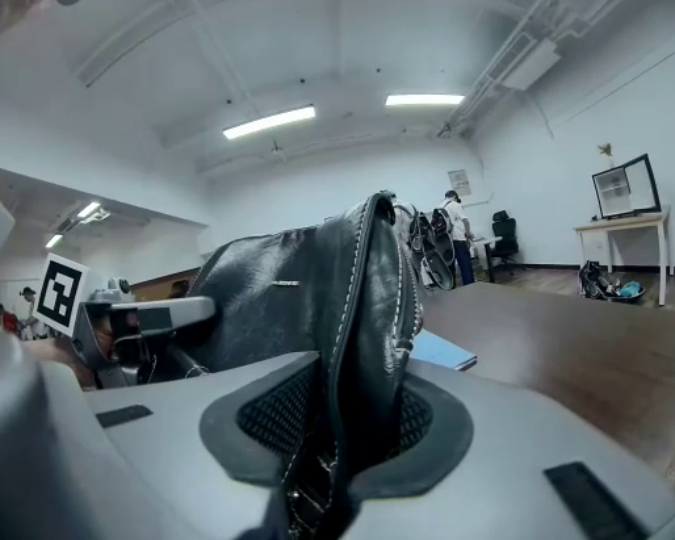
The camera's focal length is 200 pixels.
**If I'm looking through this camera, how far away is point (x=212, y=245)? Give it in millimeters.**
Approx. 3481 mm.

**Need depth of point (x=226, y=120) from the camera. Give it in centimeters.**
Approx. 229.6 cm.

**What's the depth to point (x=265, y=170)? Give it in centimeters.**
Approx. 350.6 cm.

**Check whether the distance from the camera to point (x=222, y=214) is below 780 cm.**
Yes.

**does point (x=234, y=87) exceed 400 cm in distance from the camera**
No.

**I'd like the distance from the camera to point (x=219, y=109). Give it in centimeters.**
Approx. 207.2 cm.

